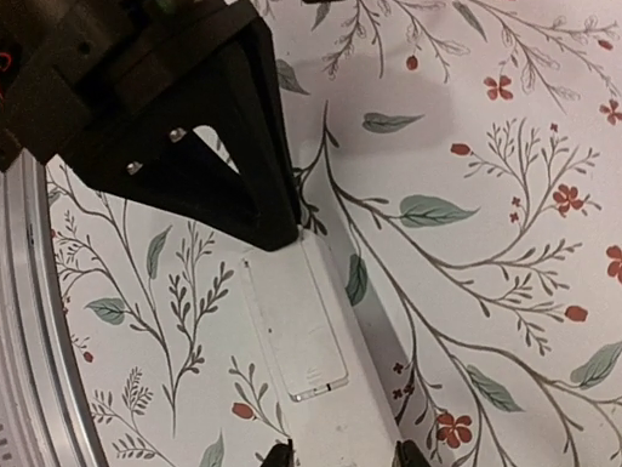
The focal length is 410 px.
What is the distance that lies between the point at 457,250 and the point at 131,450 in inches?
7.61

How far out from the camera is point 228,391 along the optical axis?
17.7 cm

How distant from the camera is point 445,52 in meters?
0.17

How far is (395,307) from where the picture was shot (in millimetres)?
161

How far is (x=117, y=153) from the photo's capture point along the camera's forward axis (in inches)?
4.58

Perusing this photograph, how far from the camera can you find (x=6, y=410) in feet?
0.74

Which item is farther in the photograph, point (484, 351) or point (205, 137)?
point (205, 137)

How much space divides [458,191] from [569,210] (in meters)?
0.05

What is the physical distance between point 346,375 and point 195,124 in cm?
9.8

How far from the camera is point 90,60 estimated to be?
0.238ft

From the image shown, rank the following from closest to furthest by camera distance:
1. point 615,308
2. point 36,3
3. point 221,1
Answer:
point 36,3
point 221,1
point 615,308

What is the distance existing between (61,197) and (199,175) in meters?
0.15

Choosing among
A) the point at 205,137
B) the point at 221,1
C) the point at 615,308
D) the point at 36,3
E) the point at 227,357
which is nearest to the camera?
the point at 36,3

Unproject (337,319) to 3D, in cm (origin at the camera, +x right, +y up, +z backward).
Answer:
(1.0, -3.2, -15.0)

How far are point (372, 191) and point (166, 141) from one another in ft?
0.30

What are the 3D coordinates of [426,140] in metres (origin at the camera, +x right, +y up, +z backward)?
(0.049, 0.040, -0.170)

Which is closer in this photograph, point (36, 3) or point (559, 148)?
point (36, 3)

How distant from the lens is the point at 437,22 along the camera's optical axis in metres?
0.18

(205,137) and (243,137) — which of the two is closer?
(243,137)

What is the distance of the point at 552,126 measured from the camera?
0.15 meters

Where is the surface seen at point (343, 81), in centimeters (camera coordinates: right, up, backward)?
(1.5, 7.2, -18.9)

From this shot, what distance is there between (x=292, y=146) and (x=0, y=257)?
0.802 ft

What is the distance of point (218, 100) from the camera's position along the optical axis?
106mm
